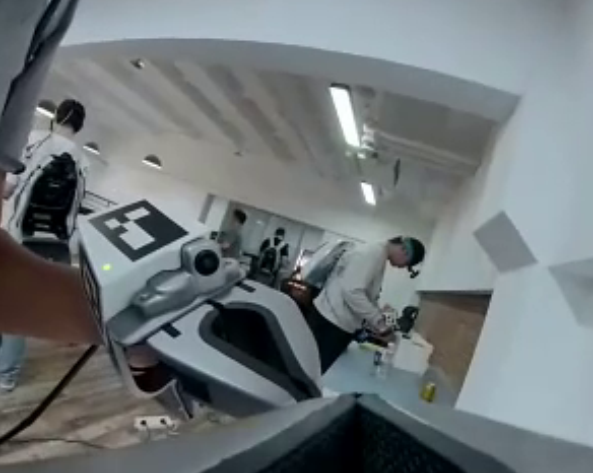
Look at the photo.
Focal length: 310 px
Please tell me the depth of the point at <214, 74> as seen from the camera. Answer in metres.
About 4.274 metres from the camera.
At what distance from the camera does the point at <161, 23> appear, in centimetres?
The point at <161, 23> sits about 149.0 centimetres away.
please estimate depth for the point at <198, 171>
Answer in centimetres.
Estimated at 624.6 centimetres.
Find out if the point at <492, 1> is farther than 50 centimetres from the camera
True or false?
true
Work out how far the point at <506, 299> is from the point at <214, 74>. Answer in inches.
Straight line: 183.8 inches.
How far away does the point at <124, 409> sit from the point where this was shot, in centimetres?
176.7 centimetres.
